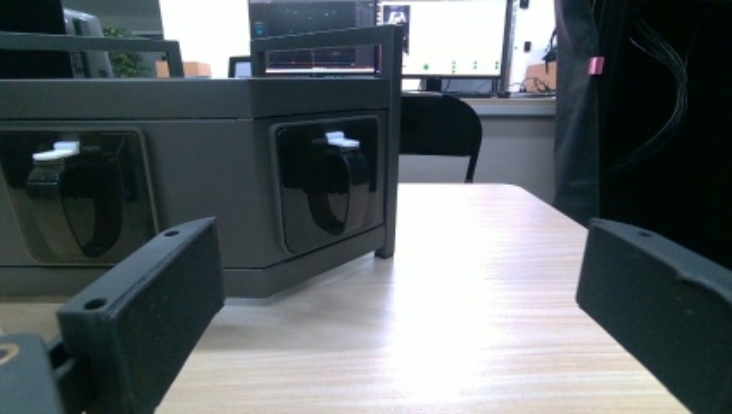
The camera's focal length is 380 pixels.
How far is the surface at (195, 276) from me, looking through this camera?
About 8.2 cm from the camera.

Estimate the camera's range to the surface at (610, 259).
I'd estimate 8.5 cm.

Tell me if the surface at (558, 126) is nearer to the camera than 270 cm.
Yep.

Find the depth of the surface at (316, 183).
Depth: 18.1 cm.

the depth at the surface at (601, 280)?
Its depth is about 8.8 cm.

